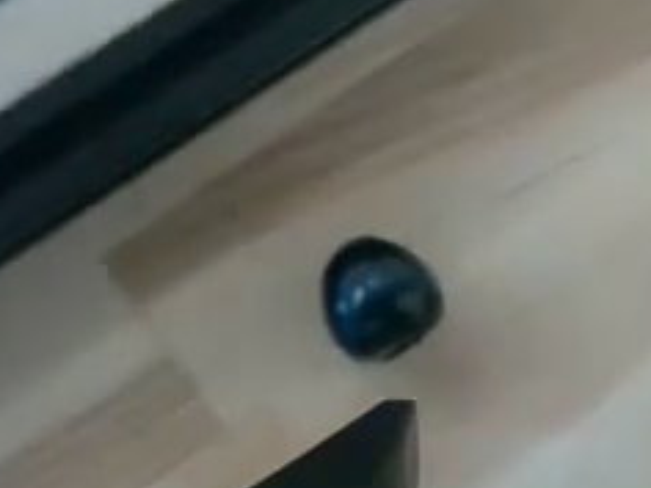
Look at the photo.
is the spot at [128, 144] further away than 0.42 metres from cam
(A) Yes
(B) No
B
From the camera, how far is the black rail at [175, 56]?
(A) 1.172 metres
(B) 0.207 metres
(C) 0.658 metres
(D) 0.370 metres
B
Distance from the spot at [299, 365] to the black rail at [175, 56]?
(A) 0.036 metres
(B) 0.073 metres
B
